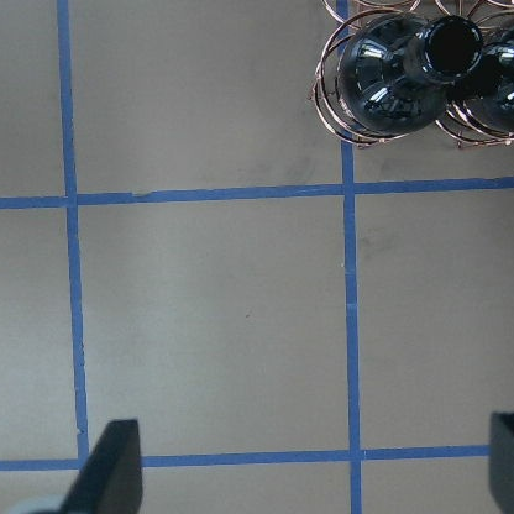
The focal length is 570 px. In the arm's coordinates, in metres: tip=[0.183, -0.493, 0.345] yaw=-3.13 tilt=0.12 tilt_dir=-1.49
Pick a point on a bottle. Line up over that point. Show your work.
Bottle: pixel (377, 99)
Where the gripper would land: (287, 286)
Gap right in the image: about 0.051 m
Gap up in the image: about 0.126 m
Image right, in the arm's axes = (cos(yaw), sin(yaw)) = (cos(-3.13), sin(-3.13)) = (-1.000, -0.012)
Image up, in the arm's axes = (-sin(yaw), cos(yaw)) = (0.012, -1.000)
Move = gap right * image right + gap up * image up = 0.051 * (-1.000, -0.012) + 0.126 * (0.012, -1.000) = (-0.049, -0.127) m
New position = tip + move = (0.183, -0.493) + (-0.049, -0.127) = (0.134, -0.620) m
Distance to move = sqrt((-0.049)^2 + (-0.127)^2) = 0.136 m
Lined up already (within 0.02 m)? 0.136 >= 0.02, so no
